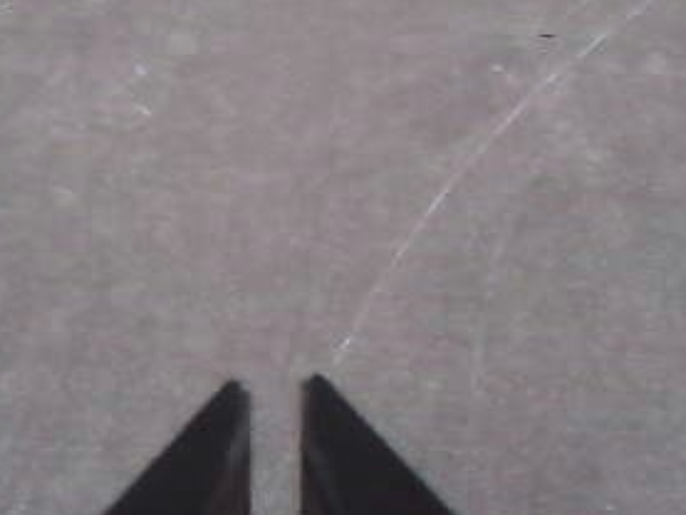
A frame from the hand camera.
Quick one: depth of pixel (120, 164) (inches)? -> 13.9 inches.
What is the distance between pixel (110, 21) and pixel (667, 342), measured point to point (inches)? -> 9.4 inches.
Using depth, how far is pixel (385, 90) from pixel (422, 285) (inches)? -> 4.3 inches.
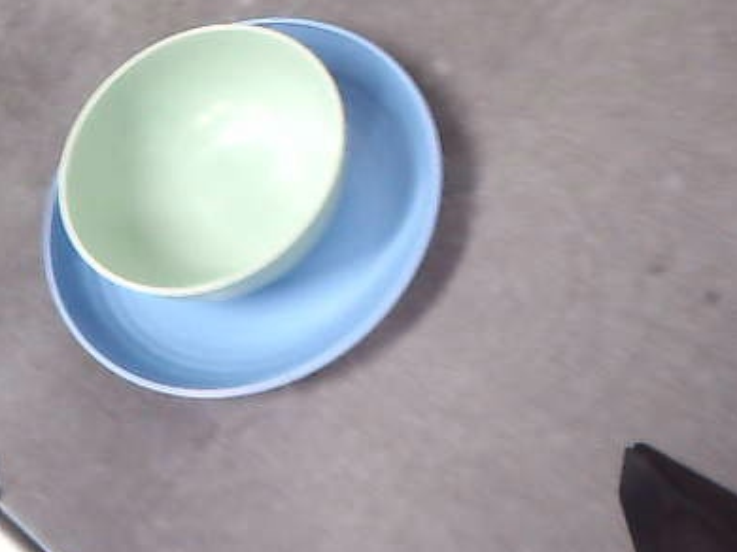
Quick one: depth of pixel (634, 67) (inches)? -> 16.0 inches.
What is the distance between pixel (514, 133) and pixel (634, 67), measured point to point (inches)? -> 2.4 inches.
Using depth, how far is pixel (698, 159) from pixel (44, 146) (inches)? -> 13.3 inches.
